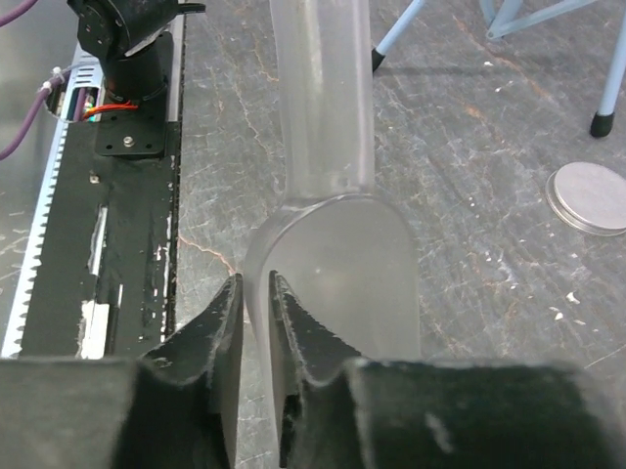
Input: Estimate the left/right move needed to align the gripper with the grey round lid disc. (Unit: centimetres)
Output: Right by 33.1 centimetres.
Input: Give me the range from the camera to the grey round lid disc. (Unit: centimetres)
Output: 41.6 centimetres.
